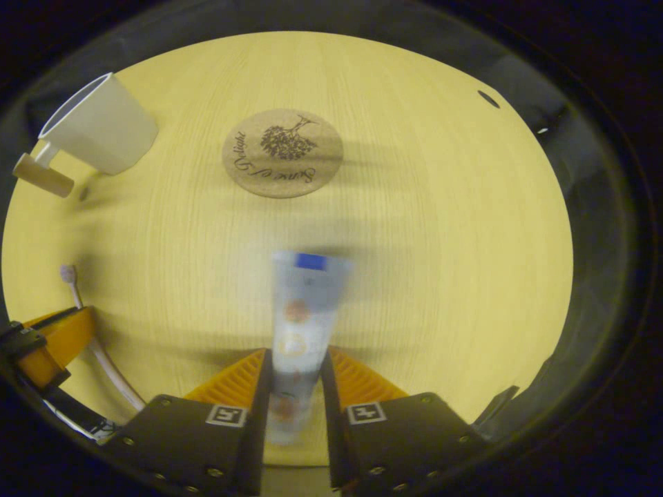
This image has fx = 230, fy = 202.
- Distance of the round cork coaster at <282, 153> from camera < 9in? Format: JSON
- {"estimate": true}
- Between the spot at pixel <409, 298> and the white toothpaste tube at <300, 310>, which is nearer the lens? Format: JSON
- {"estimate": "white toothpaste tube at <300, 310>"}
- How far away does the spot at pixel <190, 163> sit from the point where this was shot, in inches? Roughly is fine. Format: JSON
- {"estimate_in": 6}
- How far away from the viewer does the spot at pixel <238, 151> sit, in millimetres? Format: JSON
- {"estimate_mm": 150}
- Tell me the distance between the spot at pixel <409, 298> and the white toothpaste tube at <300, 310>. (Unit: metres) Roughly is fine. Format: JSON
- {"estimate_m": 0.09}
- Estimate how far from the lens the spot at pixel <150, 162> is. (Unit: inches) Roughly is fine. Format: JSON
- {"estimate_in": 5}
